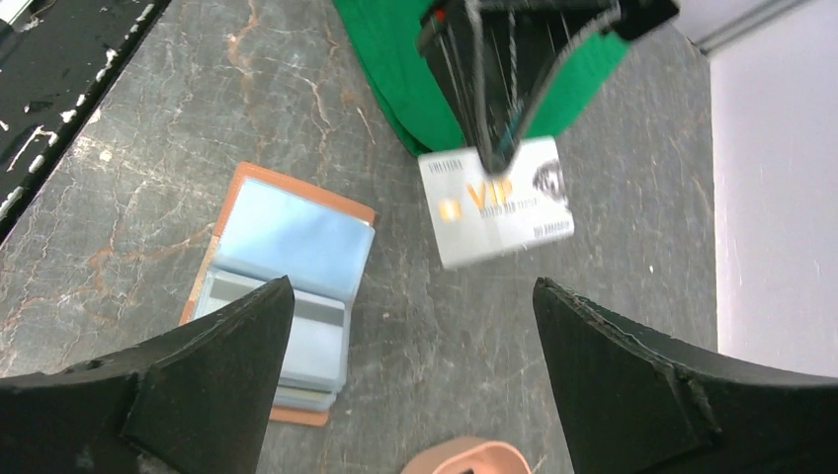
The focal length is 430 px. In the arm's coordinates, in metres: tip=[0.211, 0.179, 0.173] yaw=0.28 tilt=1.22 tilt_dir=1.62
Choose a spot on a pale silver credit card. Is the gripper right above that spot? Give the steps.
Pale silver credit card: at (498, 214)
Going straight down, the gripper lands at: (282, 318)
Gap right in the picture ≈ 0.065 m
Gap up in the picture ≈ 0.046 m
Picture right, in the arm's axes = (cos(yaw), sin(yaw)) = (cos(0.28), sin(0.28)) = (0.961, 0.276)
Picture up, in the arm's axes = (-sin(yaw), cos(yaw)) = (-0.276, 0.961)
Move = gap right × picture right + gap up × picture up = 0.065 × (0.961, 0.276) + 0.046 × (-0.276, 0.961) = (0.050, 0.062) m
New position = tip + move = (0.211, 0.179) + (0.050, 0.062) = (0.261, 0.241) m
Length of the move = √(0.050² + 0.062²) = 0.080 m
Lined up (within 0.02 m)? 0.080 ≥ 0.02, so no
